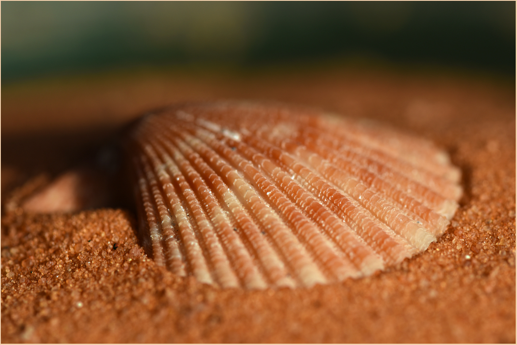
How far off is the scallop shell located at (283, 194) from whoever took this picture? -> 4.4 cm
